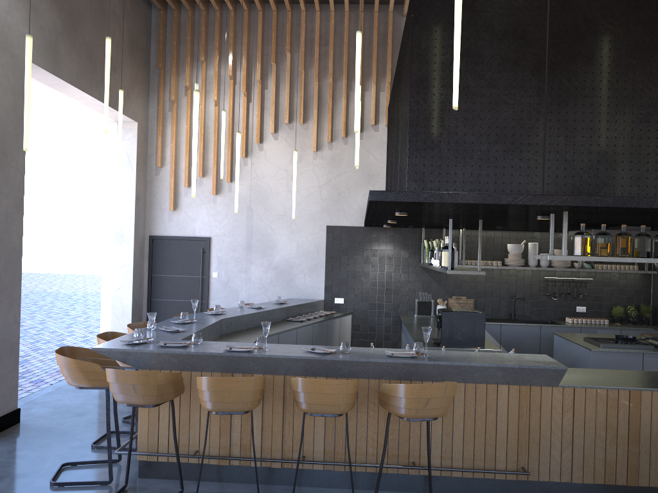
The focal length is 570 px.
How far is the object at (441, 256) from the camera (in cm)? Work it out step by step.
Edge pixels: (441, 242), (439, 267)
True size ≈ 31.0 cm
Apparent size = √((441 − 439)² + (267 − 242)²) = 25 px
Distance from the camera = focal length × true size / apparent size = 570 × 31.0 / 25 = 706.8 cm
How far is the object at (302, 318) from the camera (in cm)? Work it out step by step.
Edge pixels: (293, 318), (315, 318)
True size ≈ 30.4 cm
Apparent size = 315 − 293 = 22 px
Distance from the camera = focal length × true size / apparent size = 570 × 30.4 / 22 = 787.6 cm
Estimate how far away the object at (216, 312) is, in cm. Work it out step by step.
Edge pixels: (204, 313), (226, 311)
True size ≈ 27.3 cm
Apparent size = √((226 − 204)² + (313 − 311)²) = 22 px
Distance from the camera = focal length × true size / apparent size = 570 × 27.3 / 22 = 707.3 cm
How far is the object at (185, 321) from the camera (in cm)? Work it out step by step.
Edge pixels: (170, 321), (196, 320)
True size ≈ 27.9 cm
Apparent size = √((196 − 170)² + (321 − 320)²) = 26 px
Distance from the camera = focal length × true size / apparent size = 570 × 27.9 / 26 = 611.7 cm
